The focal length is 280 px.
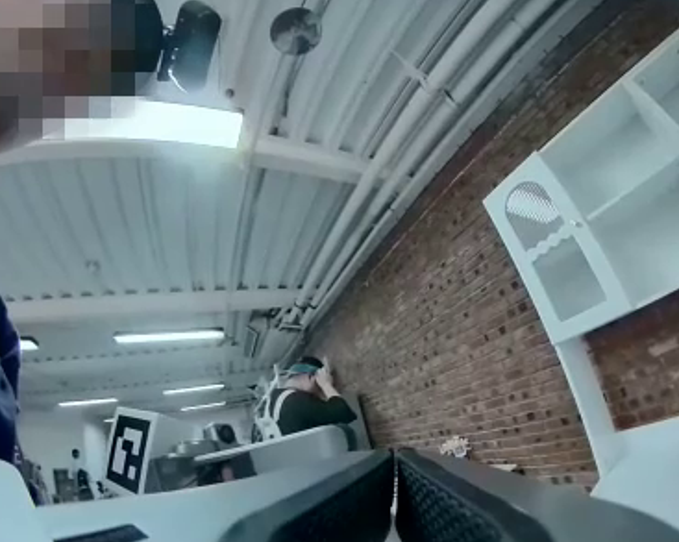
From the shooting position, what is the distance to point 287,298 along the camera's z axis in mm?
3412

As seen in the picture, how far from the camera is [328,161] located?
1.83m

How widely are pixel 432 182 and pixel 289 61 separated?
1128 mm

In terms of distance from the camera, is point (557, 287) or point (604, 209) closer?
point (604, 209)

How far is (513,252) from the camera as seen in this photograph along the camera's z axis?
0.92 m

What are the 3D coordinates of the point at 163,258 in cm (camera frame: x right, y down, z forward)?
(-162.7, -14.4, 248.7)

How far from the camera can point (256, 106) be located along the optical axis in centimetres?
154.9

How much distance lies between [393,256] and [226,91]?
156.7 centimetres

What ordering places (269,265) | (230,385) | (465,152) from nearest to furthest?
(465,152), (269,265), (230,385)

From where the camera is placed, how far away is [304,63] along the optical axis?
1397 mm

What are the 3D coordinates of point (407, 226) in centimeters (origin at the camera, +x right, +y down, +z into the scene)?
(49.5, -33.5, 201.5)

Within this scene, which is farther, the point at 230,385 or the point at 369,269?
the point at 230,385

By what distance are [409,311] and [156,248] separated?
2.22 metres

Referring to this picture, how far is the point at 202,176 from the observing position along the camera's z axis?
1889mm

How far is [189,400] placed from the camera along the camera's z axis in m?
4.73

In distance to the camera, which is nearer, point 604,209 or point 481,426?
point 604,209

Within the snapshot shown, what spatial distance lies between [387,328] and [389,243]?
2.275ft

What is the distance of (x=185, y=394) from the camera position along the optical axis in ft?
15.12

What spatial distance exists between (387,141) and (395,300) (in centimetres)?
116.0

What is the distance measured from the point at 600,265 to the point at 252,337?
3850 mm

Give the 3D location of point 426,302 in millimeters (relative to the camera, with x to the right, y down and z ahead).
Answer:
(581, 209, 1804)

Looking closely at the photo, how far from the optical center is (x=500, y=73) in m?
1.14

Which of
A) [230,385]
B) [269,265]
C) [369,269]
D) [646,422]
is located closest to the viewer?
[646,422]
